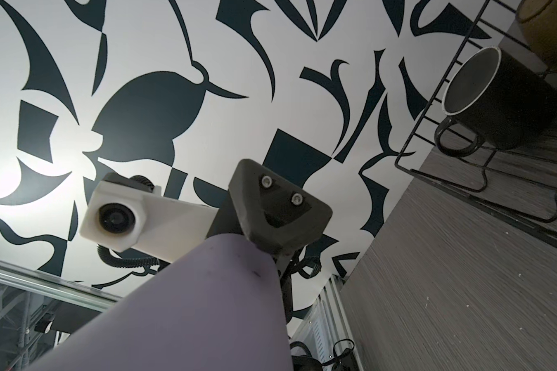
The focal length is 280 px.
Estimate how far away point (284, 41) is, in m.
0.490
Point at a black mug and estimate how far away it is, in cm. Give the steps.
Pixel: (499, 100)
Endpoints: (449, 83), (527, 141)
Size in pixels = sqrt((527 - 449)**2 + (141 - 83)**2) = 97 px
True size ~ 11.1 cm
Depth = focal length * true size / size in pixels = 280 * 11.1 / 97 = 32.0 cm
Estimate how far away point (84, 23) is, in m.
0.457
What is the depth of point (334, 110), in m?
0.544
